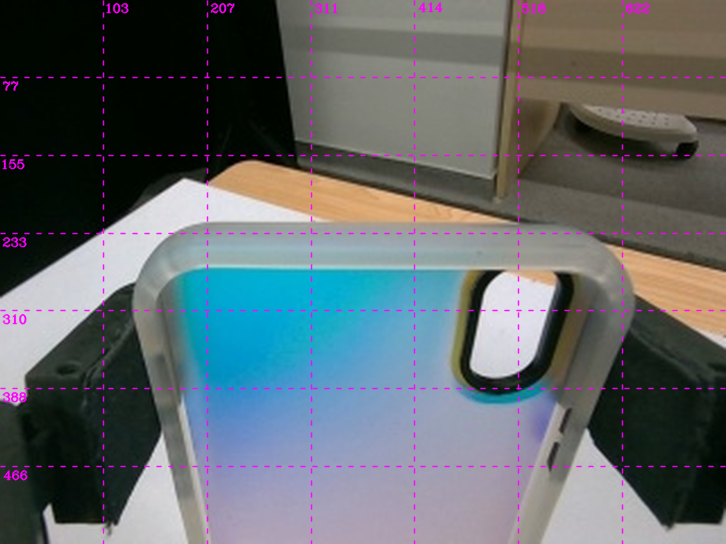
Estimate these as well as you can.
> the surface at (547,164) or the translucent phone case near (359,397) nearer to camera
The translucent phone case near (359,397).
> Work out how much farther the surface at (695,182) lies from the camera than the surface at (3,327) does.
1165 millimetres.
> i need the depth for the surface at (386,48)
1454 millimetres.
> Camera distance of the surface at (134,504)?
271 millimetres.
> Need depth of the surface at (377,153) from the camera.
1724 millimetres.
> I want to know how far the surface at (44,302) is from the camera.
417 millimetres.
